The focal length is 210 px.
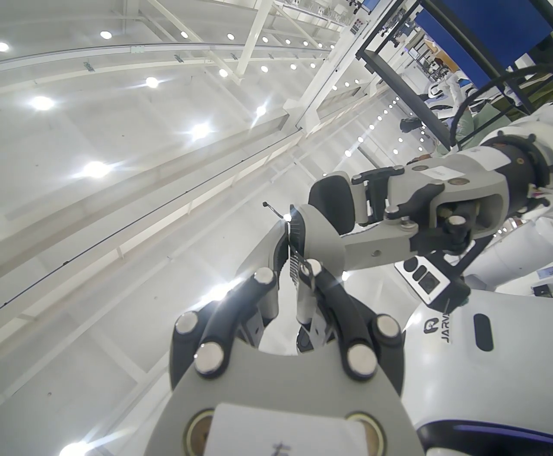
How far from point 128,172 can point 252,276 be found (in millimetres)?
3911

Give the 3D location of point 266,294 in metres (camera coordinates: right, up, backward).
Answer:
(-0.006, -0.030, -0.082)

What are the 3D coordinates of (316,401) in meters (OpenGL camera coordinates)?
(0.009, -0.046, -0.050)

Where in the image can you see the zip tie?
(273,210)

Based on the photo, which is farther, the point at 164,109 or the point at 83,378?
the point at 164,109

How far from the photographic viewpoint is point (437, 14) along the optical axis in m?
0.873

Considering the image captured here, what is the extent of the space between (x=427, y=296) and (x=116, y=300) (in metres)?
3.607

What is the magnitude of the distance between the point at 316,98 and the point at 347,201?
5593mm

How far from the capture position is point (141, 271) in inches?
115.82

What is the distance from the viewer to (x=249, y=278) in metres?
0.088

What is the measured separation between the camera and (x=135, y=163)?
3.153 meters

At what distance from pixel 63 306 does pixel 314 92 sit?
605.0 cm

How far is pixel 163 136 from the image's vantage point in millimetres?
3449

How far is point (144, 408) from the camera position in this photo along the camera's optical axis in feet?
7.618

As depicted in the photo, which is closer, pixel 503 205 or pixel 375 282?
pixel 503 205

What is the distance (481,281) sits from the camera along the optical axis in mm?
484

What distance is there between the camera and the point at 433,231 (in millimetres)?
130

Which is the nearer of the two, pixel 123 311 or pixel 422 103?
pixel 422 103
